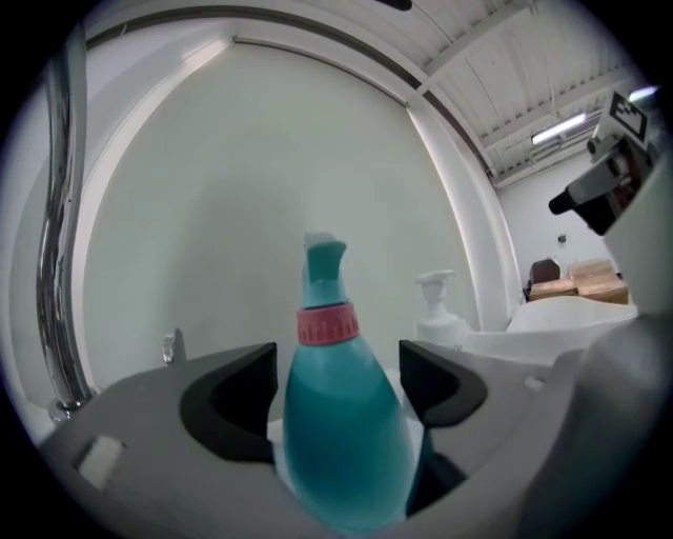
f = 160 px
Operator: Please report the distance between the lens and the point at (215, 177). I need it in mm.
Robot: ~246 mm
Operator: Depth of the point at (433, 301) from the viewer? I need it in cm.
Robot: ~14.5 cm
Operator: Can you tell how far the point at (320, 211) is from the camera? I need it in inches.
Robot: ~13.9 in
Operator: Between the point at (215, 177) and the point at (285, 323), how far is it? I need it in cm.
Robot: ~32.2 cm
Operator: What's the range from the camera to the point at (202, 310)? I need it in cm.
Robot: ~20.1 cm
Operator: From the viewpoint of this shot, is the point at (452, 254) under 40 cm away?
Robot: no
